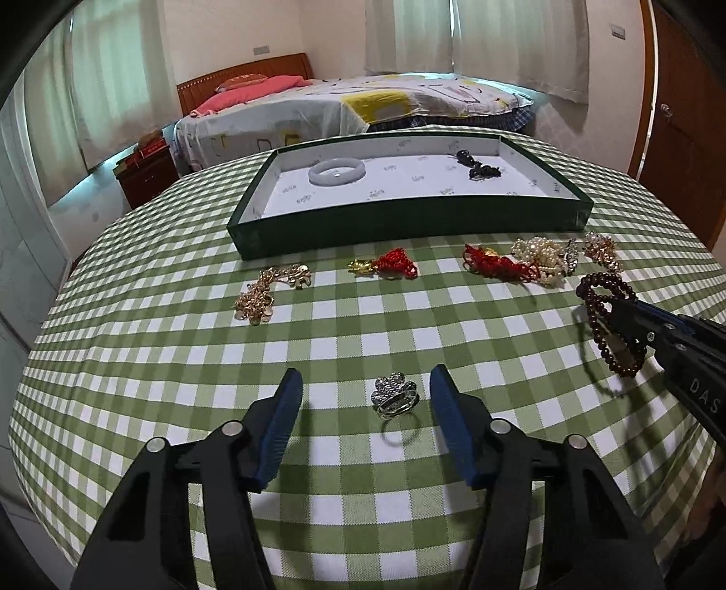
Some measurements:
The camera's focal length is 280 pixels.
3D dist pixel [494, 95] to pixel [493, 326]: 148.4 centimeters
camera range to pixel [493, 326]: 15.2 centimeters
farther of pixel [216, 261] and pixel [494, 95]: pixel [494, 95]
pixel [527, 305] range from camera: 16.0 centimeters
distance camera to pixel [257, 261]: 21.4 centimeters
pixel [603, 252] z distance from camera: 18.0 centimeters
